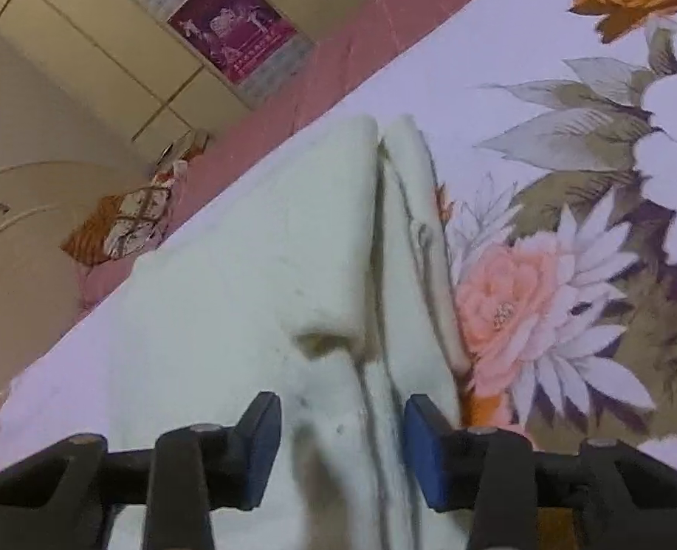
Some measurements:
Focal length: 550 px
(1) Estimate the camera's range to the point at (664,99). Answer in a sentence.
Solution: The picture puts the point at (664,99) at a depth of 0.6 ft.
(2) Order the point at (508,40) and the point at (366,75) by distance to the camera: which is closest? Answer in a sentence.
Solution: Of the point at (508,40) and the point at (366,75), nearest the camera position is the point at (508,40).
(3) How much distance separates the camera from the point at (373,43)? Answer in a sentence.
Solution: Along the camera's viewing axis, the point at (373,43) is 4.5 ft out.
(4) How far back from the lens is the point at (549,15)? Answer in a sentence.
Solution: The point at (549,15) appears at a camera distance of 0.9 ft.
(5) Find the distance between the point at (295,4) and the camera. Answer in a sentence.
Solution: The point at (295,4) lies at roughly 7.4 ft from the camera.
